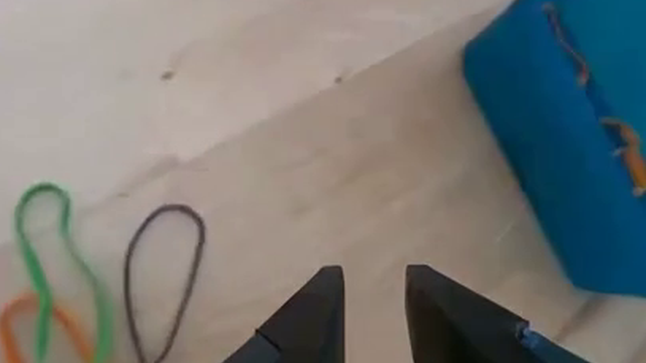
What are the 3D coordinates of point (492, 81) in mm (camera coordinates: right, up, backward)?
(92, 54, -280)

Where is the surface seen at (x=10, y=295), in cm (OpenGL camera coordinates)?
(-11.6, -4.3, -18.8)

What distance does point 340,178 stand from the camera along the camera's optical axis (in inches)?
10.07

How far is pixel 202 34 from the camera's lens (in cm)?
23.9

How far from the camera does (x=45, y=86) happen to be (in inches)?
8.16

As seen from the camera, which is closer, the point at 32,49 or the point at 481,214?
the point at 32,49

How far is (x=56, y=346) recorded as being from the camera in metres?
0.191

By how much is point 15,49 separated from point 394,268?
0.193 m

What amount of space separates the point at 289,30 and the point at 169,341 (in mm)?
156

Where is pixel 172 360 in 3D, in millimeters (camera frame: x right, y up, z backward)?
(-62, -73, -207)

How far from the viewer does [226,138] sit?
0.235 meters

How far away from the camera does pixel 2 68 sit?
7.95 inches

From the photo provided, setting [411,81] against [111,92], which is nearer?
[111,92]

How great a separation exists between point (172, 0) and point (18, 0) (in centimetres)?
6.2

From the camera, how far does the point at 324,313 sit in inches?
3.10

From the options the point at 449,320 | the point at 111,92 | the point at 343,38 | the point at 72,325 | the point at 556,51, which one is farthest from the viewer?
the point at 343,38

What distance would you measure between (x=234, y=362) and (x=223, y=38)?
0.204 metres

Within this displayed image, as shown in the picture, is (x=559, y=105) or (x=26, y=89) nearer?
(x=26, y=89)

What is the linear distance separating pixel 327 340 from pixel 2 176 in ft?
0.579

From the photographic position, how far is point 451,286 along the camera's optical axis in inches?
3.61

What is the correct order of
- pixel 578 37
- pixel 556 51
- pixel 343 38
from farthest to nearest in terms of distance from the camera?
1. pixel 578 37
2. pixel 343 38
3. pixel 556 51

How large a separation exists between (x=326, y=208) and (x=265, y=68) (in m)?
0.073

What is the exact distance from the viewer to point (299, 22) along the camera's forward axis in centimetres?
26.2
